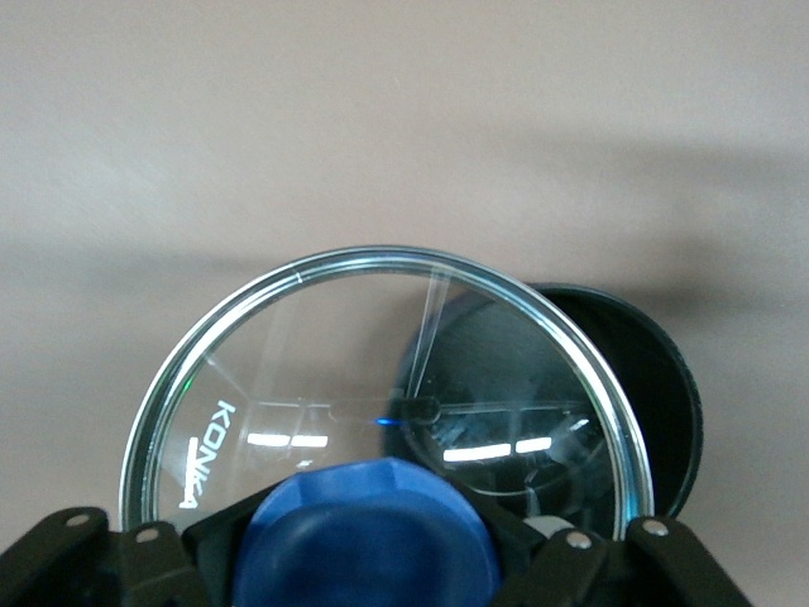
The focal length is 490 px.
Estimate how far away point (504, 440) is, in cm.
23.8
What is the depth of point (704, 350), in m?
0.34
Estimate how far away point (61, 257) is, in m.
0.32
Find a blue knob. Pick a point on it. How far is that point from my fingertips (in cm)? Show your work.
Where the fingertips would meet: at (377, 494), depth ≈ 16.4 cm
Blue knob: at (368, 538), depth ≈ 11.6 cm
Forward = object depth - fingertip depth = 11.6 - 16.4 = -4.8 cm
Right of the fingertips ≈ 0.1 cm
Down from the fingertips ≈ -0.8 cm
Total distance = √(forward² + right² + down²) = √((-4.8)² + 0.1² + (-0.8)²) = 4.9 cm
